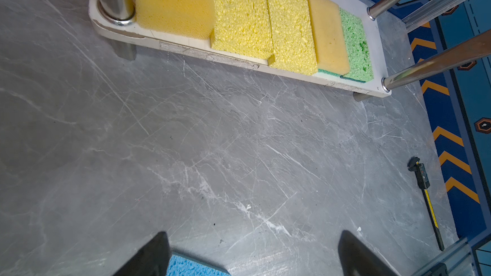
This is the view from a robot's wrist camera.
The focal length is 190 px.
Q: To push the green sponge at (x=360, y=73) toward the gripper, which side of it should your hand go on, left or right, as seen from the camera?
A: right
Q: The green sponge should sit in the middle of the final image. Trimming is not allowed, only adding canvas: which side, left or right?
A: right
